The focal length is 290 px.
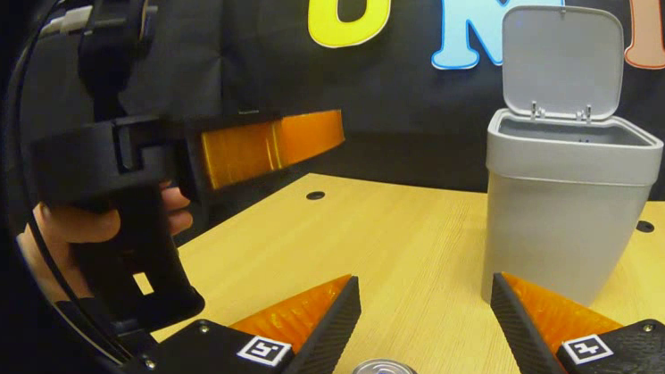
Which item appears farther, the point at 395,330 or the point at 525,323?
the point at 395,330

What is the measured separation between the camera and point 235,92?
987 millimetres

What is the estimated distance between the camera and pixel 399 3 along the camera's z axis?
55.7cm

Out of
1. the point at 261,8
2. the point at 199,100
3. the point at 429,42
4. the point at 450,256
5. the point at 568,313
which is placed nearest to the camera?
the point at 568,313

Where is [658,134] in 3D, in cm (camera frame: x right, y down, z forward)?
(77.3, -12.5, 33.0)

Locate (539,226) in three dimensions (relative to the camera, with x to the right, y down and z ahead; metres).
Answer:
(0.218, 0.056, 0.246)

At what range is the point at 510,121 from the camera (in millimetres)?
355

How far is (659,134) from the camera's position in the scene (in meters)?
0.328

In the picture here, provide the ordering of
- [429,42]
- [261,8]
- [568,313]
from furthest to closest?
[261,8] > [429,42] > [568,313]

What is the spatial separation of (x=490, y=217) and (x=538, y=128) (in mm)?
194

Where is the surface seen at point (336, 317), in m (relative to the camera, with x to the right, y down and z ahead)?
(-0.003, 0.065, 0.116)

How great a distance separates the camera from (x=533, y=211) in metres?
0.245

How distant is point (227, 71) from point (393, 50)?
67.8cm

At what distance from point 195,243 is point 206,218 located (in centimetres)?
54.3

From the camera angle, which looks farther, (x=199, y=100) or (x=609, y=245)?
(x=199, y=100)

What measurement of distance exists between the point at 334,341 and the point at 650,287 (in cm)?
50.8

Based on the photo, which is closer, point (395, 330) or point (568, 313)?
point (568, 313)

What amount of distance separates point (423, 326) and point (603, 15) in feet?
1.858

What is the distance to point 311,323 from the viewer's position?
0.361 feet

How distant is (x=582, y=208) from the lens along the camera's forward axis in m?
0.203

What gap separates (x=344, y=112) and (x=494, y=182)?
579 mm

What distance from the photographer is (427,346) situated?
0.293 meters

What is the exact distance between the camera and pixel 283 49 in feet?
2.621
